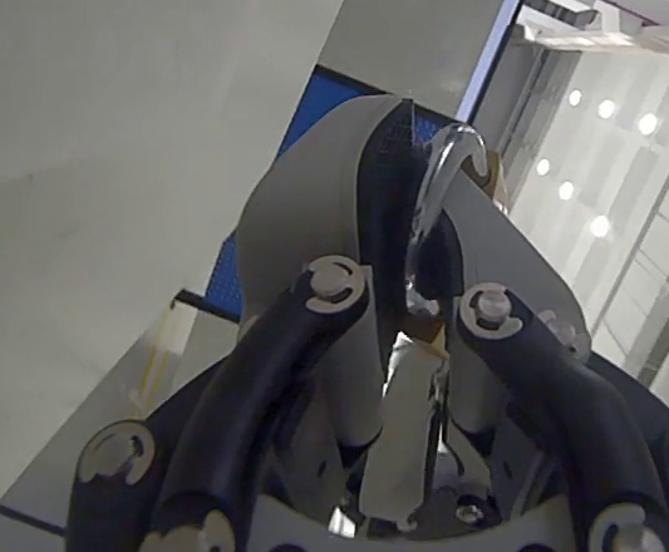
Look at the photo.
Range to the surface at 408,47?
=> 268.9 cm
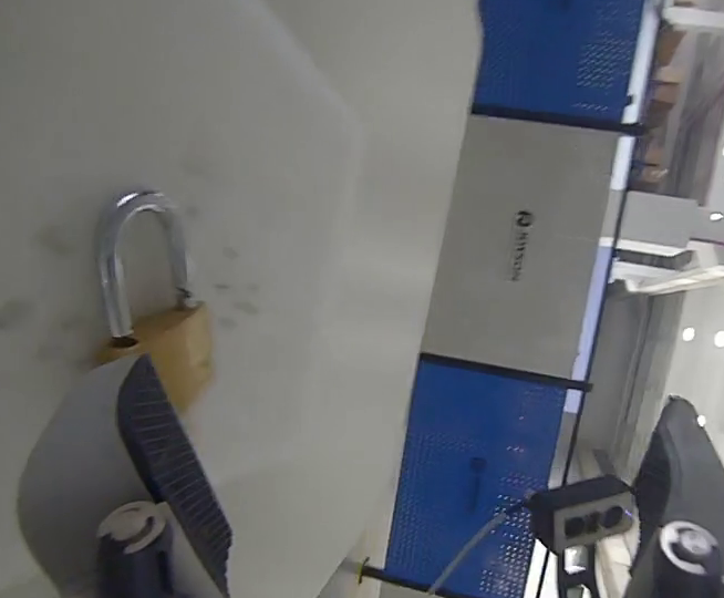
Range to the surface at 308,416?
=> 34.1 cm
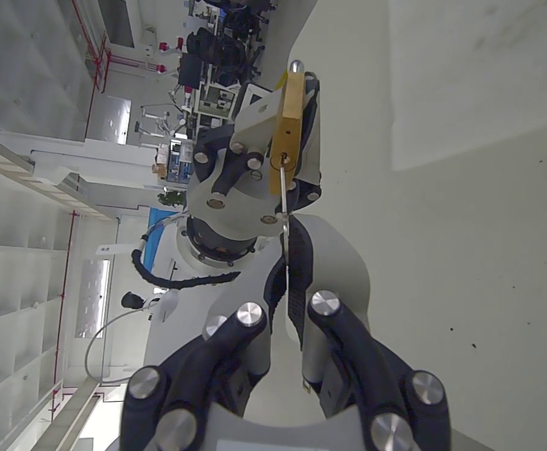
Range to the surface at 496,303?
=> 19.0 cm
